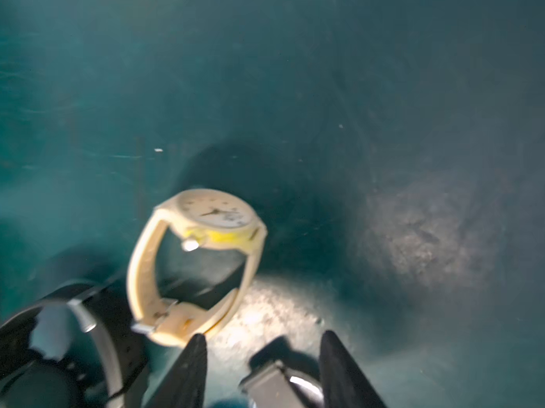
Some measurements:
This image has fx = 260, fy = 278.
Let's figure out how wide the watch at pixel (x=214, y=222) is.
A) 5.1 centimetres
B) 3.0 centimetres
A) 5.1 centimetres

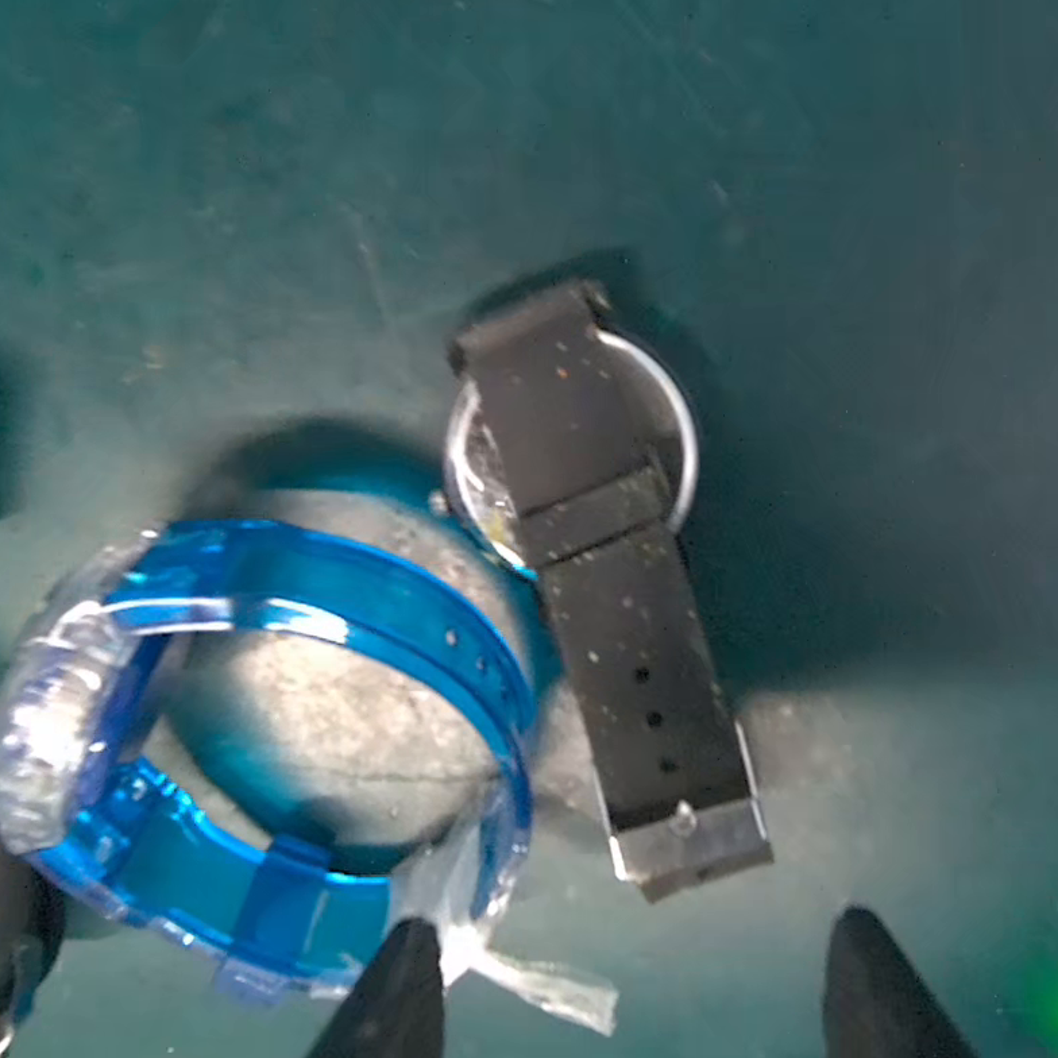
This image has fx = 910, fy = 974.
Let's figure out how wide the blue watch is.
A) 16.9 centimetres
B) 37.0 centimetres
C) 3.5 centimetres
D) 7.7 centimetres
D) 7.7 centimetres

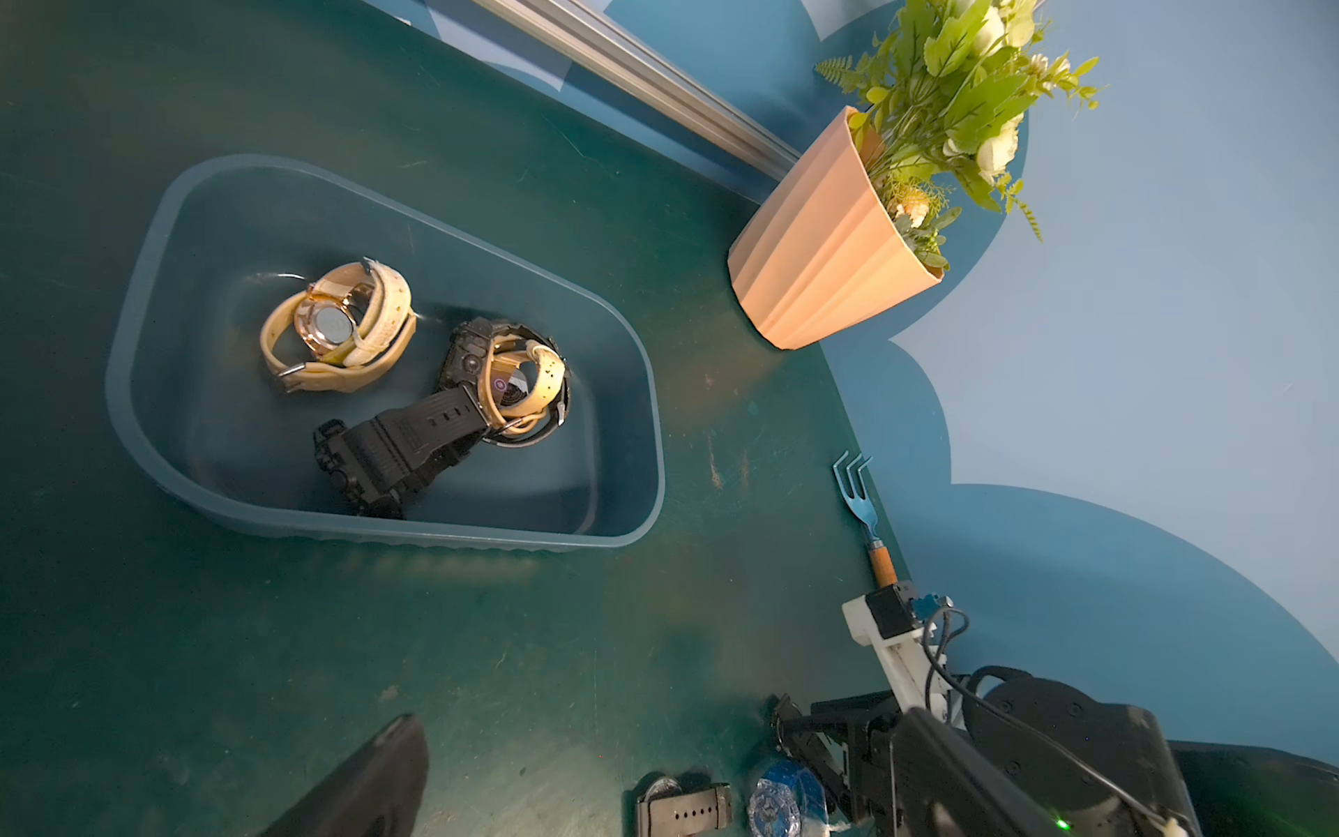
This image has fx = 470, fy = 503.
Let's figure out how wide the blue-grey storage box is.
A) 7.5 centimetres
B) 3.5 centimetres
C) 34.4 centimetres
D) 16.1 centimetres
D) 16.1 centimetres

